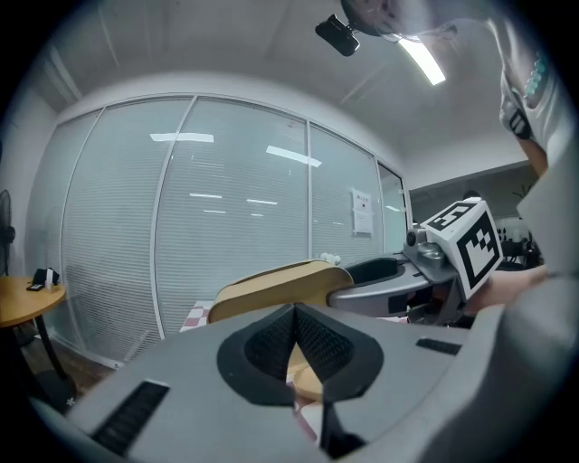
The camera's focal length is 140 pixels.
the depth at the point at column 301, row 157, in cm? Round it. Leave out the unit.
111
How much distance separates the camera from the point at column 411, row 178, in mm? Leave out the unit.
1915
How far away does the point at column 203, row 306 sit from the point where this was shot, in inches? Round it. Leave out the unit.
26
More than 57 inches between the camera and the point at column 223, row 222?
Nope.
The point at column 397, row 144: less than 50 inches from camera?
Nope.
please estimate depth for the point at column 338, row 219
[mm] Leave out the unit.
1219
